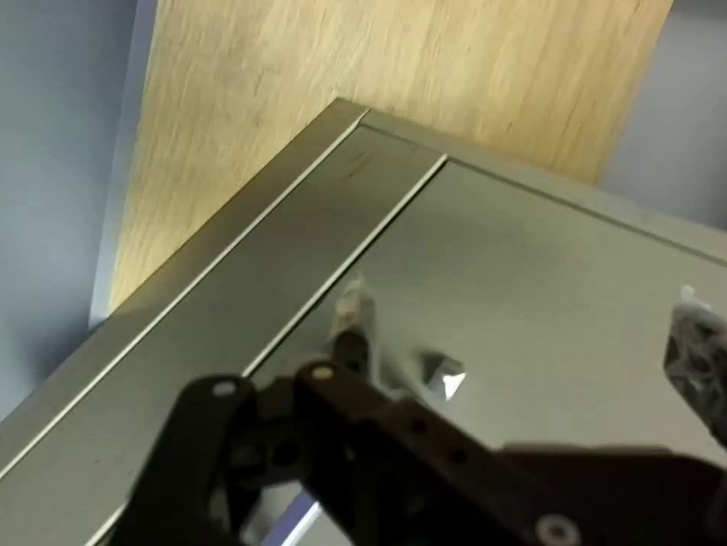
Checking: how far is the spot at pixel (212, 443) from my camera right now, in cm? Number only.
9.4
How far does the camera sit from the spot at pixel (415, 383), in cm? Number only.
26.3
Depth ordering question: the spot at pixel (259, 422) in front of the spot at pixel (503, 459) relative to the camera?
nope
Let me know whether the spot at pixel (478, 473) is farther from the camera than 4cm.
yep
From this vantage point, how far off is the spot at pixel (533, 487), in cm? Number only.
7.4
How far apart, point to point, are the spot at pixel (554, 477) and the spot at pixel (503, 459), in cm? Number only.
1.1
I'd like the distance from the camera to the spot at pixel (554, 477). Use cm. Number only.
8.7
